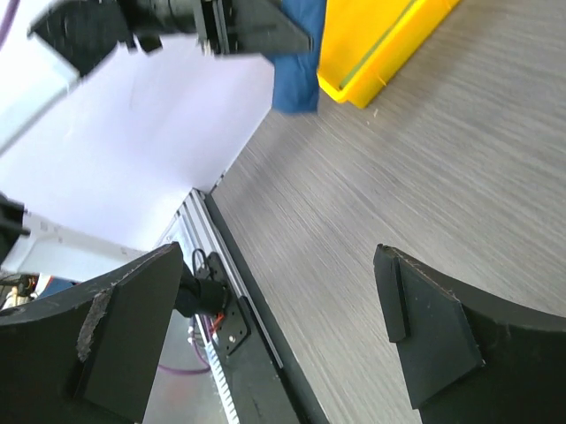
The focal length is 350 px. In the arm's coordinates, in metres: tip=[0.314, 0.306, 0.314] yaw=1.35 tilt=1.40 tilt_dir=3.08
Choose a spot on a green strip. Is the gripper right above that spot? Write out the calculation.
Green strip: pixel (347, 79)
Going straight down, the gripper lands at: (477, 327)
Error right in the picture ≈ -0.088 m
Error up in the picture ≈ 0.363 m
Picture right, in the arm's axes = (cos(yaw), sin(yaw)) = (cos(1.35), sin(1.35)) = (0.219, 0.976)
Picture up, in the arm's axes = (-sin(yaw), cos(yaw)) = (-0.976, 0.219)
Move = error right × picture right + error up × picture up = -0.088 × (0.219, 0.976) + 0.363 × (-0.976, 0.219) = (-0.374, -0.006) m
New position = tip + move = (0.314, 0.306) + (-0.374, -0.006) = (-0.060, 0.300) m
Length of the move = √((-0.374)² + (-0.006)²) = 0.374 m
Lined up (within 0.02 m)? 0.374 ≥ 0.02, so no
